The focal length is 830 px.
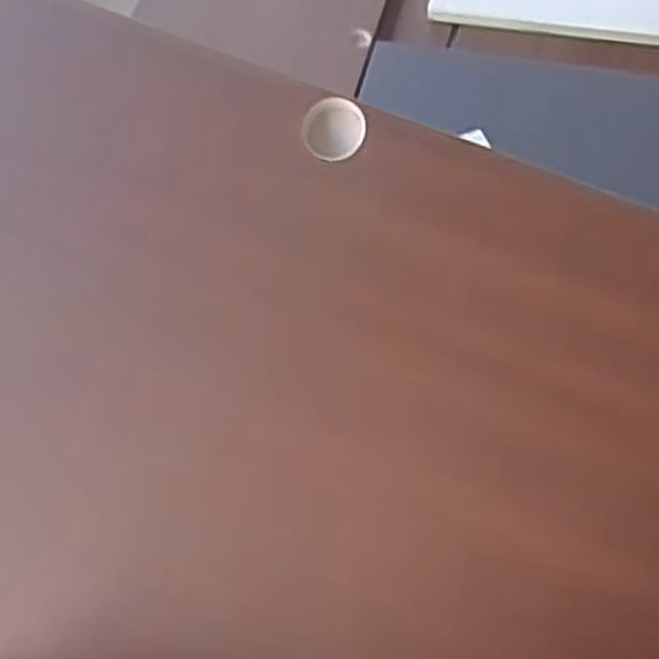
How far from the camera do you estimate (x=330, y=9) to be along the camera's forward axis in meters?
1.259

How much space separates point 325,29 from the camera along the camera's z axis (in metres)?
1.234

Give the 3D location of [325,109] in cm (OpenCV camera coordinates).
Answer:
(0.1, -12.8, 50.0)

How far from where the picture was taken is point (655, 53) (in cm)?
117.4

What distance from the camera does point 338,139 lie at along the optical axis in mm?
500

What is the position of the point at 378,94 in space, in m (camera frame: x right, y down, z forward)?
(0.075, -0.326, 1.177)

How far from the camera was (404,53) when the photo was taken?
1.222m

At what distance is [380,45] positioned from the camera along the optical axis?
1.228 m

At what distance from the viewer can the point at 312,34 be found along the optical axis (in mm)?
1226

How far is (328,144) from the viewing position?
504 mm

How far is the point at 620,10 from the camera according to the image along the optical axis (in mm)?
1227
